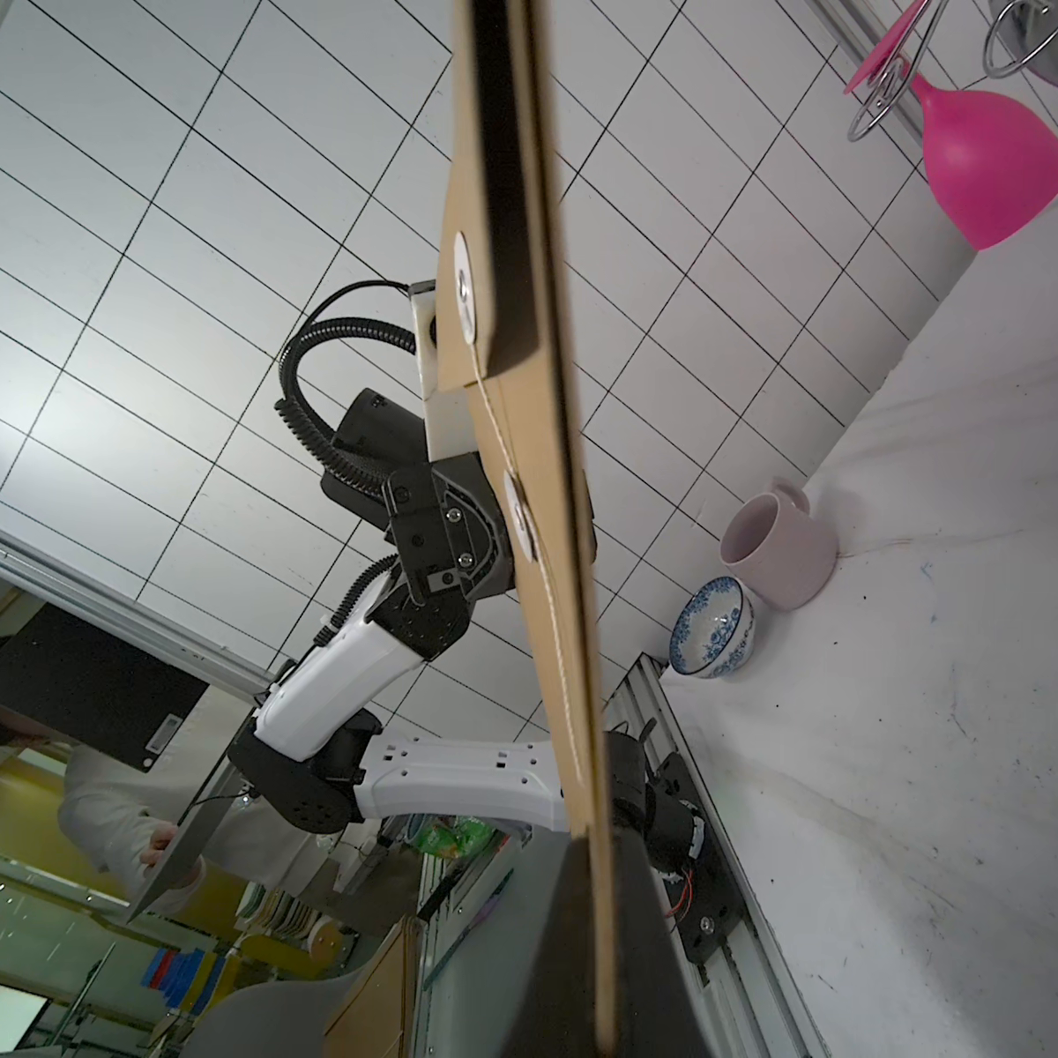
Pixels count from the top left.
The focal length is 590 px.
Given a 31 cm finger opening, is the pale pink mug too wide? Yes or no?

no

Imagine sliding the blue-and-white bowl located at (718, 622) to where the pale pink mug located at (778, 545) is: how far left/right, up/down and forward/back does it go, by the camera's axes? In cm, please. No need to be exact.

4 cm right, then 9 cm up, then 10 cm back

